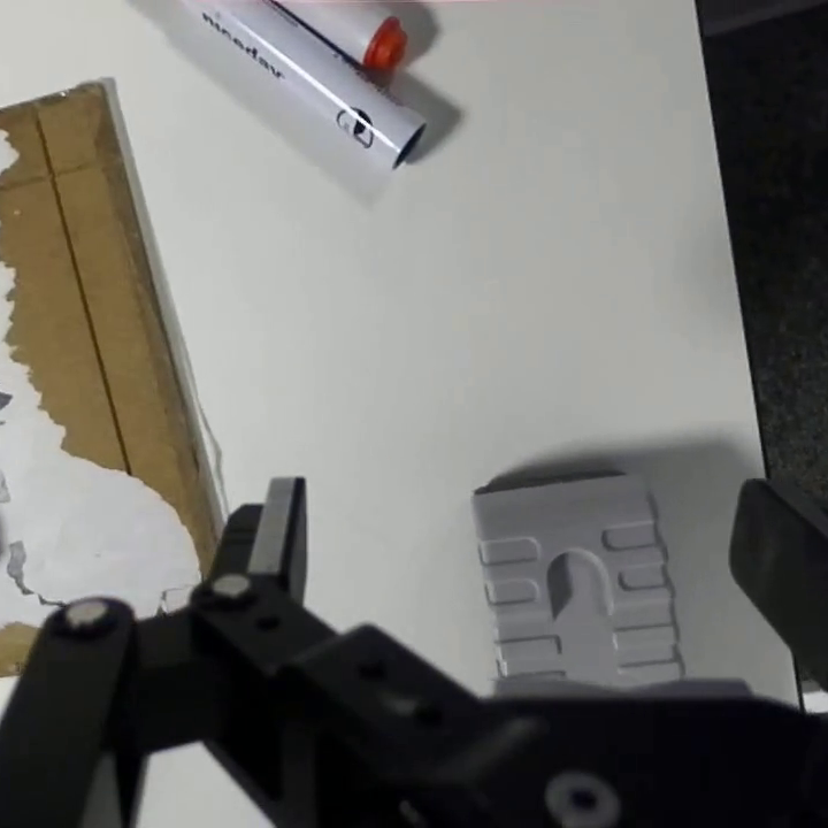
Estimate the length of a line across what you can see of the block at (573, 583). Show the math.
Real size ≈ 5.2 cm
Opposite edges: (486, 596), (667, 570)
Size in pixels = √((667 - 486)² + (596 - 570)²) = 183 px
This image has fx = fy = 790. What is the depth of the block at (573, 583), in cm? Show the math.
Distance from the camera = focal length × real size / size in pixels = 790 × 5.2 / 183 = 22.4 cm
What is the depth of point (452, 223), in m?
0.265
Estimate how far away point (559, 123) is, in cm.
25.5
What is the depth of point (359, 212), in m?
0.269
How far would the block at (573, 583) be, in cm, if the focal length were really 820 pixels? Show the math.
Distance from the camera = focal length × real size / size in pixels = 820 × 5.2 / 183 = 23.3 cm
